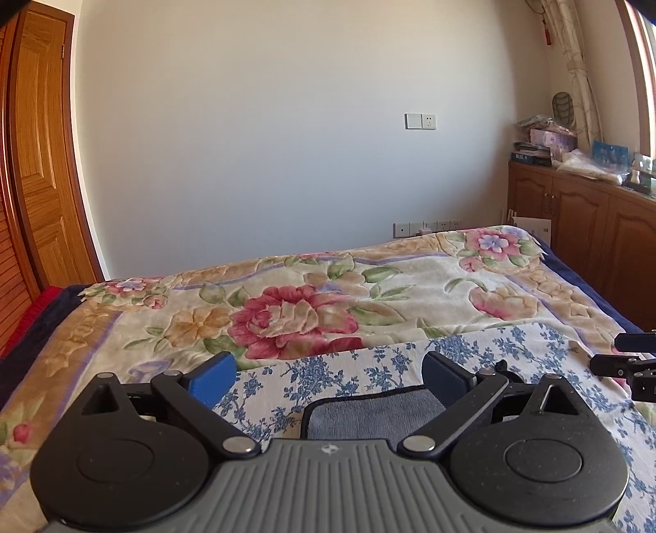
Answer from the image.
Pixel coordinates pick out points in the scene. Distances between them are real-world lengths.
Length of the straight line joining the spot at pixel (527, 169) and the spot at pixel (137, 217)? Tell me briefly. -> Somewhere around 216cm.
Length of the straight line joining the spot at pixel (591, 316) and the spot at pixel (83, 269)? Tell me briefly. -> Somewhere around 212cm.
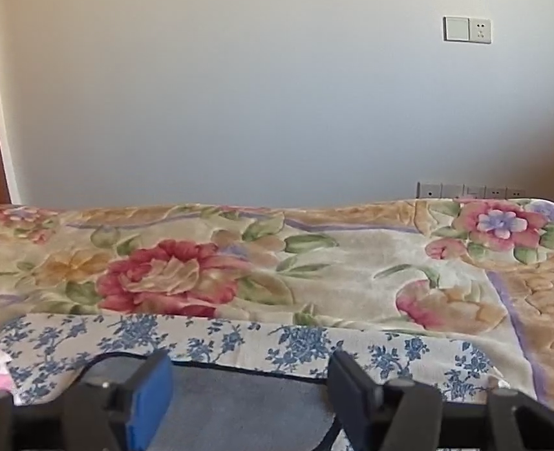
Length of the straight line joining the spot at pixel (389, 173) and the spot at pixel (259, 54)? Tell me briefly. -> Somewhere around 62cm.
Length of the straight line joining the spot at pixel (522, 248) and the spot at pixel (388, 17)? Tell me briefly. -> Somewhere around 102cm.
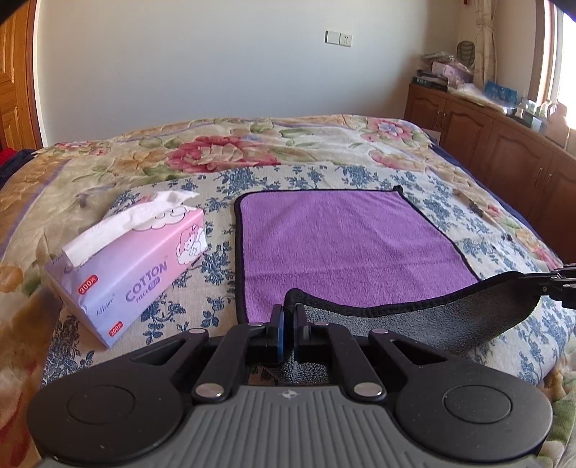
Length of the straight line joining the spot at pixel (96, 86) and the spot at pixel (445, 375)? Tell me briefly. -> Somewhere around 180cm.
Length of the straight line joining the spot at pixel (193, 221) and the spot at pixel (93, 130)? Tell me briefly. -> Somewhere around 161cm.
